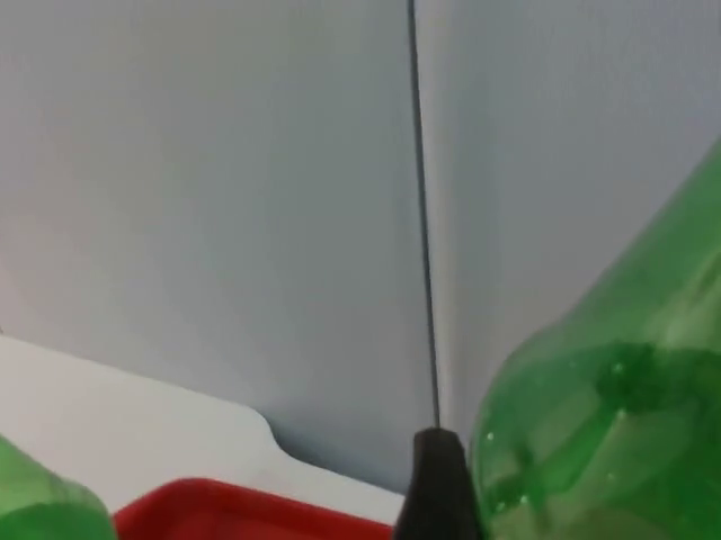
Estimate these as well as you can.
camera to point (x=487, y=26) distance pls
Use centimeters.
25.7 cm, roughly.
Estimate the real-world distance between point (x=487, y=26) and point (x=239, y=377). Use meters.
I'd say 0.291 m.
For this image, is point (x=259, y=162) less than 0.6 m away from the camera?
Yep.
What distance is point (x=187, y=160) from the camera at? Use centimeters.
Approximately 37.3 cm.
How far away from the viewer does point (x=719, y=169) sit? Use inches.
Depth: 9.7 in.
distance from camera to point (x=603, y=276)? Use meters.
Roughly 0.294 m from the viewpoint.
